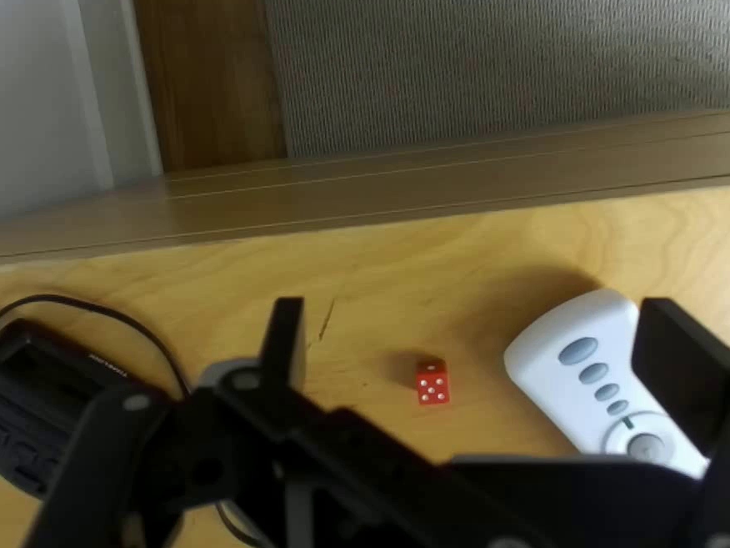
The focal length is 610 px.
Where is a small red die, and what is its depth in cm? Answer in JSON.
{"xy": [432, 373], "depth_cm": 28.5}
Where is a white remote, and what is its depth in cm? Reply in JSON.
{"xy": [568, 354], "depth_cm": 25.9}
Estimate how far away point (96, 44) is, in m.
0.900
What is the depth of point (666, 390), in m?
0.144
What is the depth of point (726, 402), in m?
0.121
